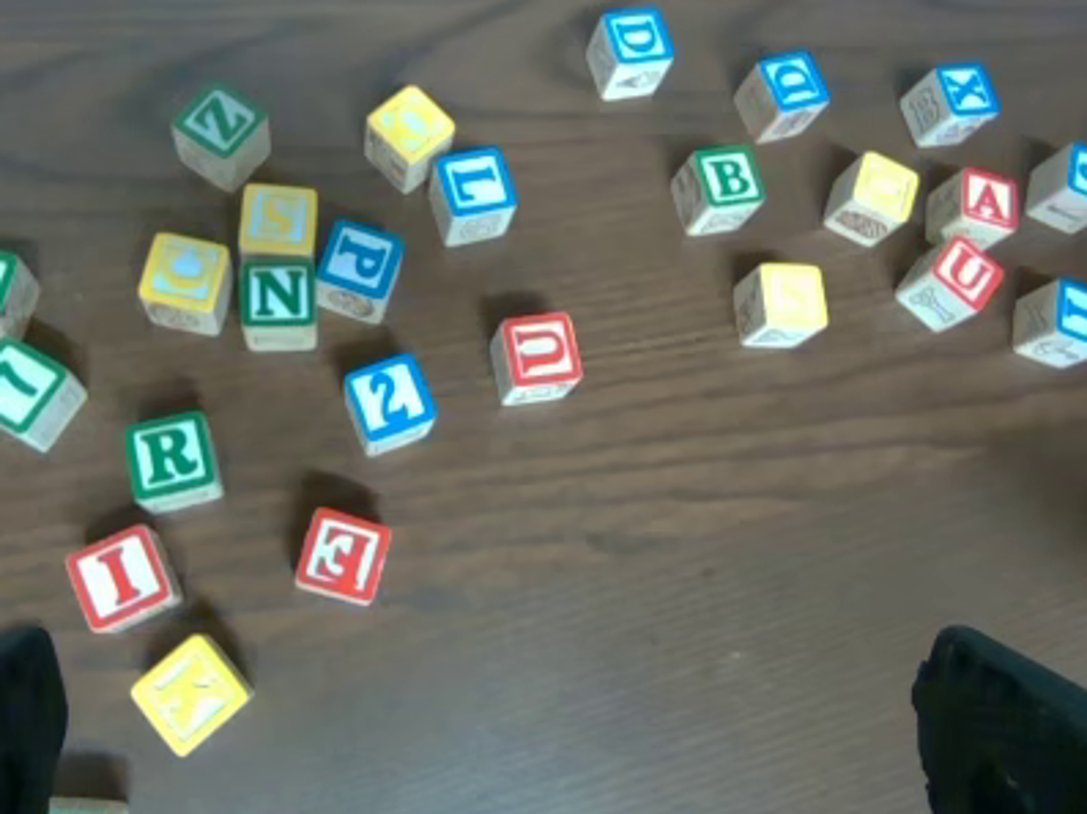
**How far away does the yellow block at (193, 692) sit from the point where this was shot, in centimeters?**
31.2 cm

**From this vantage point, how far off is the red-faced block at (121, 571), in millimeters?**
319 mm

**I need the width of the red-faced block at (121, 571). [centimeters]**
3.2 cm

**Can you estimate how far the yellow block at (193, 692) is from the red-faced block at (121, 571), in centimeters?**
5.0 cm

